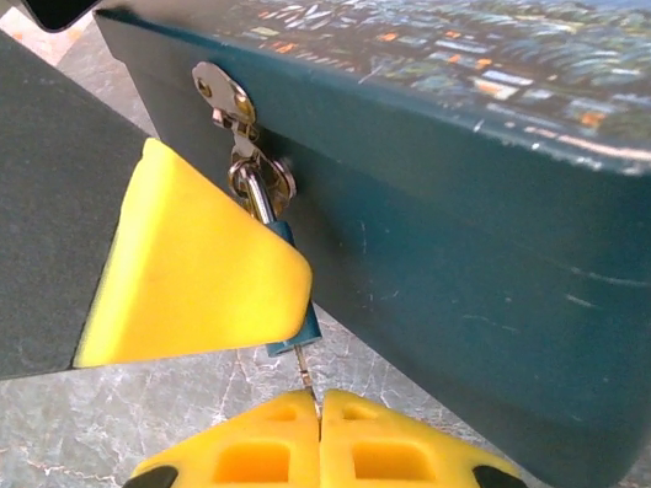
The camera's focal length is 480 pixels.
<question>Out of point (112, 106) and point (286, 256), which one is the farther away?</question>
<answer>point (112, 106)</answer>
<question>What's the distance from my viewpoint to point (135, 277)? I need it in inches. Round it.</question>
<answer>3</answer>
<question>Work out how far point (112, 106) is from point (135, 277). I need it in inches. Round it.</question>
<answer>15</answer>
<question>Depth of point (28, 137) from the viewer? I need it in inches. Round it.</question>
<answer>3</answer>
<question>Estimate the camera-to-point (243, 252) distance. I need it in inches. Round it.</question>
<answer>3</answer>
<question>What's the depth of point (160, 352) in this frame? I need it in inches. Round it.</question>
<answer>3</answer>
